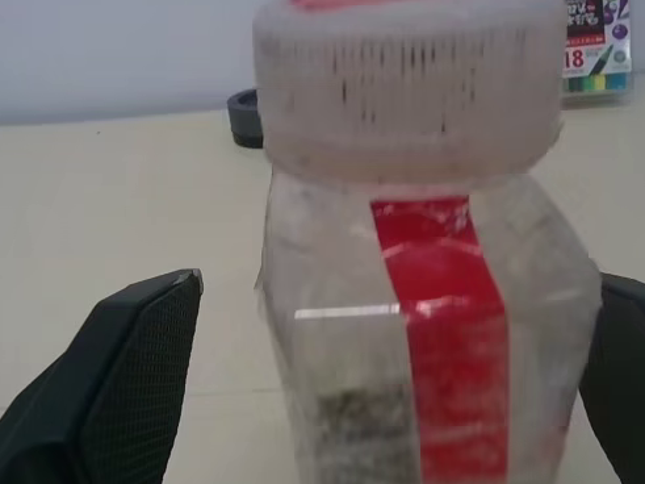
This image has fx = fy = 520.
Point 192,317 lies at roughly 10 cm from the camera.
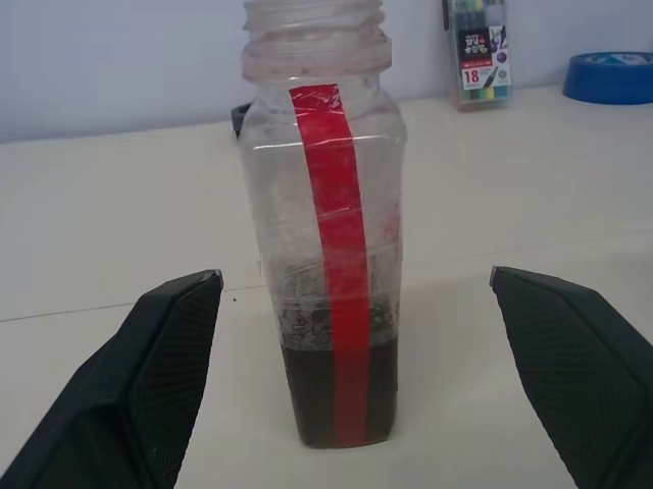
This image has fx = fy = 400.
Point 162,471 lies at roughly 7 cm from the camera.
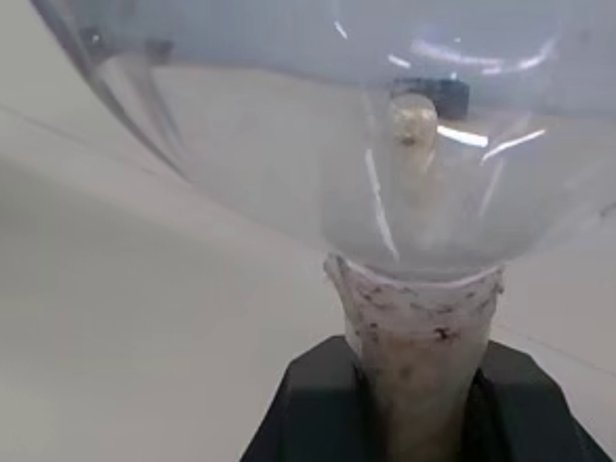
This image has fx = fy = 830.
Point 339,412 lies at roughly 7 cm from the camera.
